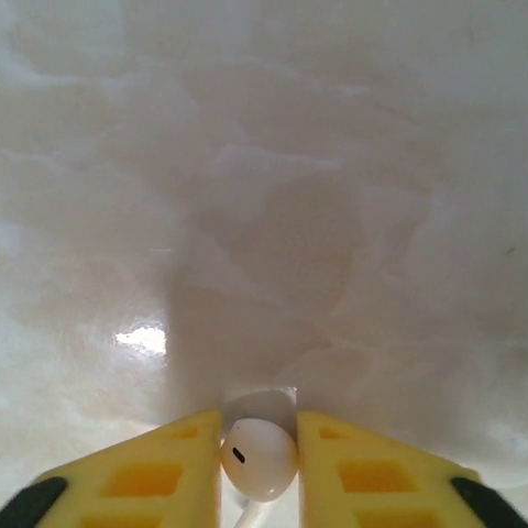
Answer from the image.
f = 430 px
For my lab report, what is the width of the earbud seen at (x=260, y=453)?
0.016 meters
Along the viewing direction, how far away is the earbud seen at (x=260, y=453)?
a: 0.088 meters
b: 0.248 meters
c: 0.148 meters
d: 0.053 meters
a
